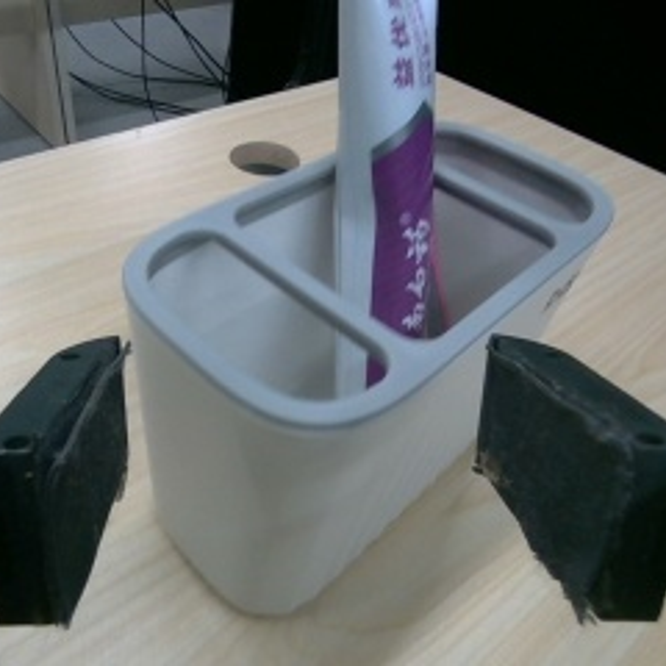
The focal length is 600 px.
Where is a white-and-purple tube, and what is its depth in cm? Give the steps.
Pixel: (392, 181)
Edge pixels: (337, 169), (431, 169)
Size in the image = 431 - 337 = 94 px
Real size ~ 2.8 cm
Depth = focal length * real size / size in the image = 600 * 2.8 / 94 = 17.9 cm
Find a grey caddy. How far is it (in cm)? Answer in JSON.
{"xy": [323, 417], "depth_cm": 11.8}
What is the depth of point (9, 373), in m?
0.265
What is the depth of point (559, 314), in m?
0.323
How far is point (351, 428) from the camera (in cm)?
11.8
